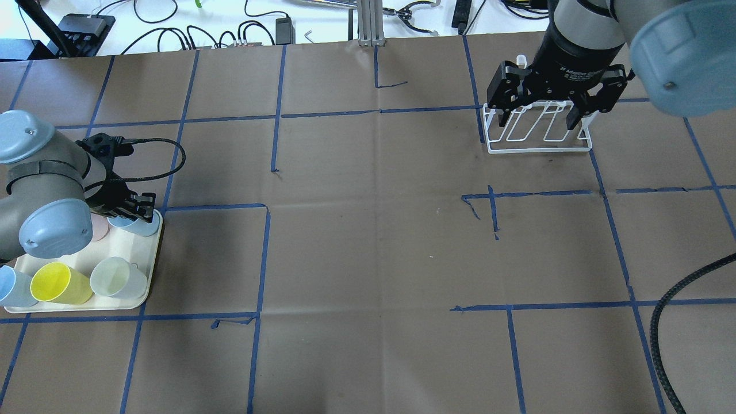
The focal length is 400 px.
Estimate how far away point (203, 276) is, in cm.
83.3
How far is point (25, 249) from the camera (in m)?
0.490
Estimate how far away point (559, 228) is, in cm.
83.5
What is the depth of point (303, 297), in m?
0.804
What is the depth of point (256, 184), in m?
0.916
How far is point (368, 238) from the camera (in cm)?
84.8
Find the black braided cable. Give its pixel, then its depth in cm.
(730, 258), 33.5 cm
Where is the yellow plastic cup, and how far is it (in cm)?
(53, 281), 80.2 cm
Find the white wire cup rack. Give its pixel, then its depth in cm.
(538, 127), 93.7 cm
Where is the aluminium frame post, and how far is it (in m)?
(370, 32), 1.029 m
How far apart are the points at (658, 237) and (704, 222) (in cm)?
10.7
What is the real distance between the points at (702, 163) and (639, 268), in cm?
30.3
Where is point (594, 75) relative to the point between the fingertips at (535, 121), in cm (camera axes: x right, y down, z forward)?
0.5, -1.9, -14.0
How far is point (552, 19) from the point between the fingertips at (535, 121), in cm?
17.6
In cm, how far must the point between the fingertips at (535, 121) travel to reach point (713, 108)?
29.0
